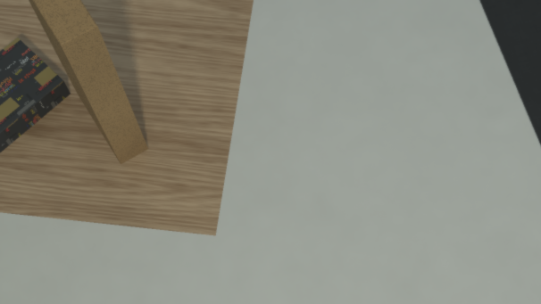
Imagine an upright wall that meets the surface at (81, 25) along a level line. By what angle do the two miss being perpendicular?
approximately 0 deg
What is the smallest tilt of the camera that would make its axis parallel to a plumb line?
approximately 25 deg
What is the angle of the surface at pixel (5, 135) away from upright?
approximately 1 deg
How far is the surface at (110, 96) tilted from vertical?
approximately 0 deg
